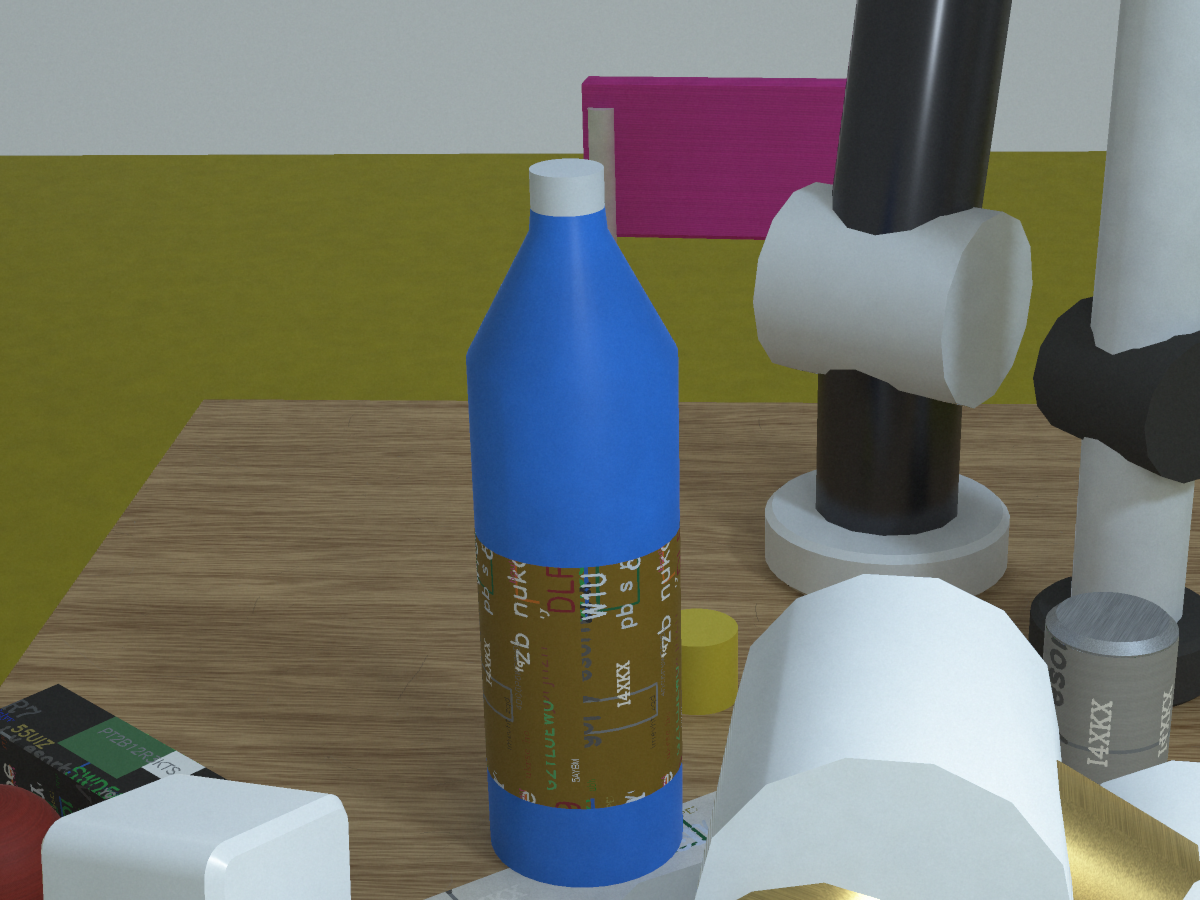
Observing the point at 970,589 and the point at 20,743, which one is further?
the point at 970,589

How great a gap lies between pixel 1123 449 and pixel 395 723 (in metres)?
0.38

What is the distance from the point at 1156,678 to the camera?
82.2 centimetres

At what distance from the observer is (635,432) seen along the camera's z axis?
828mm

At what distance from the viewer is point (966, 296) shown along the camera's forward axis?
1.08 m

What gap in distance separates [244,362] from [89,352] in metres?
0.32

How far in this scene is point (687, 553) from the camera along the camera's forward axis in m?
1.22

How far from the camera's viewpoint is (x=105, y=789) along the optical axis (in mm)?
908

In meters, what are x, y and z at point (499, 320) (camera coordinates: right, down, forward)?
(-0.041, -0.052, 0.830)

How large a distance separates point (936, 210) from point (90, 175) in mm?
4428

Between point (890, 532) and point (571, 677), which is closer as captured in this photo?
point (571, 677)

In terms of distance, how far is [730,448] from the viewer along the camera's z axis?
1.36 meters

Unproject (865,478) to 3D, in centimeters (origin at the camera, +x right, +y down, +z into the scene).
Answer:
(14.7, 1.6, 114.0)

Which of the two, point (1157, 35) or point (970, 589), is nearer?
point (1157, 35)

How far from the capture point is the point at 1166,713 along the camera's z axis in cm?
83.5

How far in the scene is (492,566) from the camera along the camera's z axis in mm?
862

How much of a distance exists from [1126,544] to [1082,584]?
0.122ft
